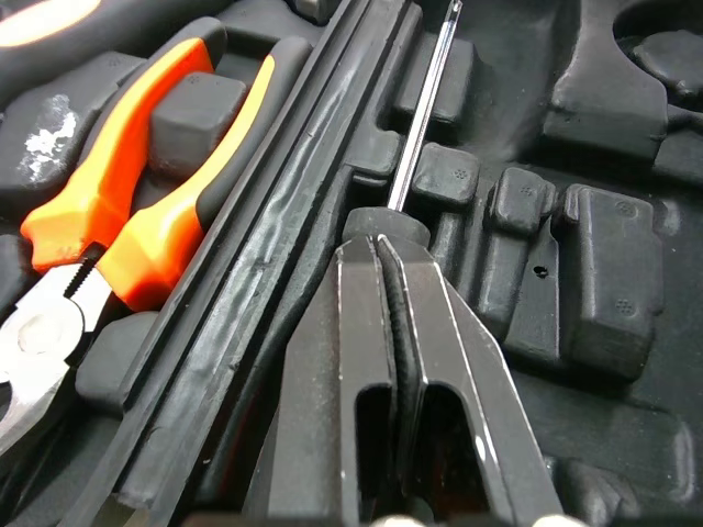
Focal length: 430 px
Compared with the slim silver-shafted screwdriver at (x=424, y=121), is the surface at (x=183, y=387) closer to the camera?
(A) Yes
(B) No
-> (A) Yes
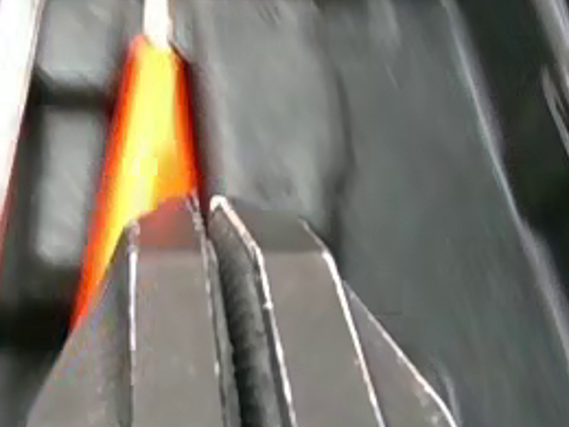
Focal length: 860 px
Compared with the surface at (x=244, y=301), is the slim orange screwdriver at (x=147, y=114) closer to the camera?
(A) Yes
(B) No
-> (B) No
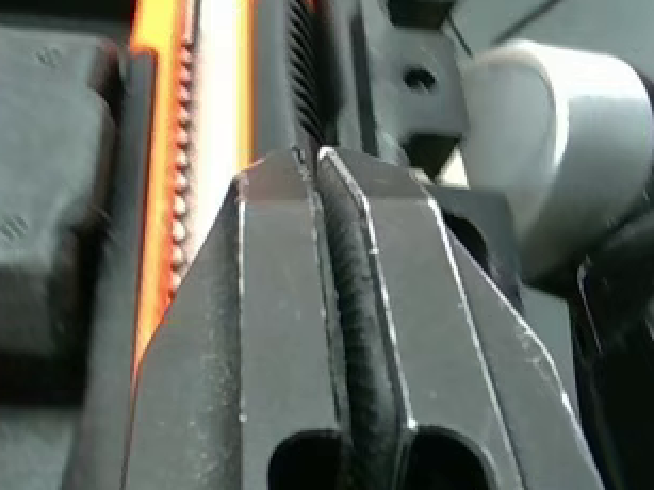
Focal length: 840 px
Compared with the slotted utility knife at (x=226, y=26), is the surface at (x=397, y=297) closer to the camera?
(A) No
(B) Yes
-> (B) Yes
